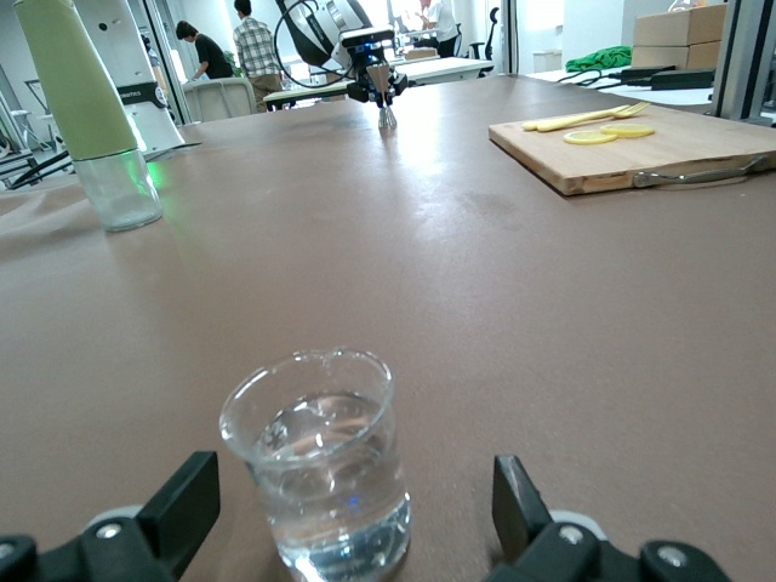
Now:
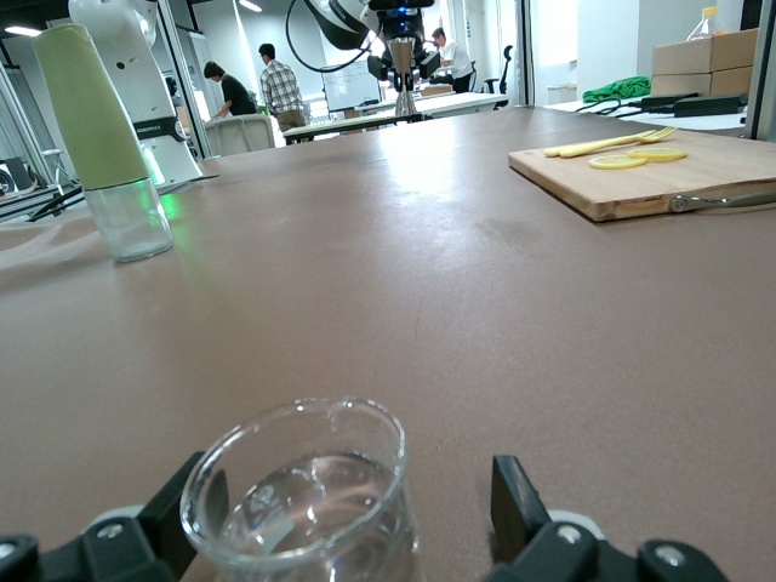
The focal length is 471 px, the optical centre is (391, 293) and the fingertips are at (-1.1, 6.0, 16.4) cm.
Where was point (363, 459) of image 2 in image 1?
[355, 396]
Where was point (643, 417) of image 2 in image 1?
[587, 366]
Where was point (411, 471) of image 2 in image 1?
[393, 411]
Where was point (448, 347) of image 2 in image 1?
[425, 309]
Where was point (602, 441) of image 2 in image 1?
[551, 386]
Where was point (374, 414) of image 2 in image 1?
[363, 359]
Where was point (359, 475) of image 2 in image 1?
[356, 411]
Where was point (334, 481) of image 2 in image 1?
[329, 418]
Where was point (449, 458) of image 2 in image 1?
[424, 402]
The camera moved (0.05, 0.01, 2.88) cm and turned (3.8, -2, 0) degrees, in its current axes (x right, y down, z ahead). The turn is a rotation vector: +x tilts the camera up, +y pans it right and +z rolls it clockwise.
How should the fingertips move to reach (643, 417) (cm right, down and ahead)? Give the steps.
Match in image 1: (587, 366)
Lens distortion: small
Corrected for the turn = (587, 366) rotated by (-3.8, 2, 0) degrees = (609, 400)
Shift in x = 609 - 643 = -34 px
Pixels from centre = 609 - 391 = 218 px
Depth = (focal length * move right - pixels from centre * move ahead) / shift = (471 * 0.05 - 218 * 2.88) / (-34) = (23.55 - 627.84) / (-34) = -604.29 / (-34) = 17.8 cm
Right of the camera = (x - centre x) * depth / focal length = (643 - 391) * 17.8 / 471 = 9.5 cm
Down from the camera = (y - centre y) * depth / focal length = (417 - 293) * 17.8 / 471 = 4.7 cm
Offset = (right, down, depth) - fingertips = (9.5, 4.7, 17.8) - (-1.1, 6.0, 16.4) = (10.6, -1.3, 1.4) cm
If I closed now, would that point be between the fingertips? no
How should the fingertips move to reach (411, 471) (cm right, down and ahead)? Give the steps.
Match in image 1: (393, 411)
Lens distortion: small
Corrected for the turn = (393, 411) rotated by (-3.8, 2, 0) degrees = (410, 445)
Shift in y = 445 - 471 = -26 px
Pixels from centre = 445 - 293 = 152 px
Depth = (focal length * move down - pixels from centre * move ahead) / shift = (471 * 0.01 - 152 * 2.88) / (-26) = (4.71 - 437.76) / (-26) = -433.05 / (-26) = 16.7 cm
Right of the camera = (x - centre x) * depth / focal length = (411 - 391) * 16.7 / 471 = 0.7 cm
Down from the camera = (y - centre y) * depth / focal length = (471 - 293) * 16.7 / 471 = 6.3 cm
Offset = (right, down, depth) - fingertips = (0.7, 6.3, 16.7) - (-1.1, 6.0, 16.4) = (1.8, 0.3, 0.3) cm
If I closed now, would that point be between the fingertips? yes
